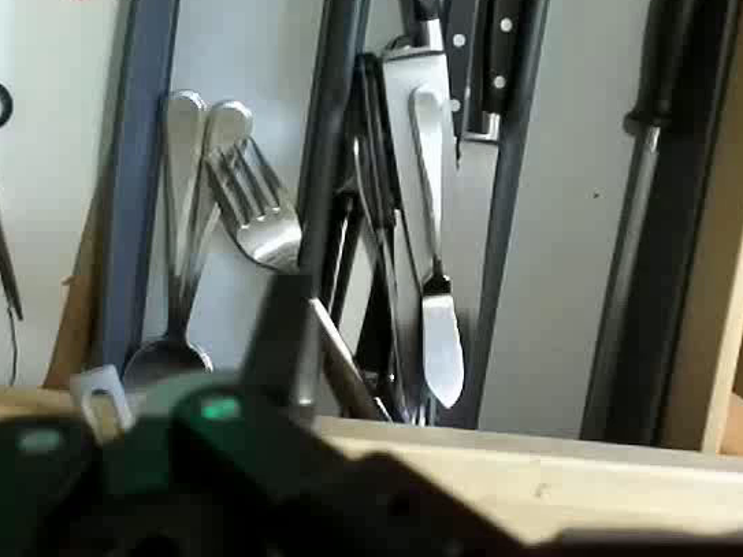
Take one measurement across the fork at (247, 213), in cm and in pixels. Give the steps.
Actual size ≈ 4.0 cm
Opposite edges: (225, 225), (285, 195)
Apparent size = √((285 − 225)² + (225 − 195)²) = 67 px
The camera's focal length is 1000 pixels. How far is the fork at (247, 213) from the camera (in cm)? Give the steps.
Depth = focal length × actual size ÷ apparent size = 1000 × 4.0 ÷ 67 = 59.7 cm
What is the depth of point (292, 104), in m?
0.60
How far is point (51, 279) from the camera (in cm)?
60.0
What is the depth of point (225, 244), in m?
0.60
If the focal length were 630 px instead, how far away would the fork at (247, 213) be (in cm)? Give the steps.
Depth = focal length × actual size ÷ apparent size = 630 × 4.0 ÷ 67 = 37.6 cm
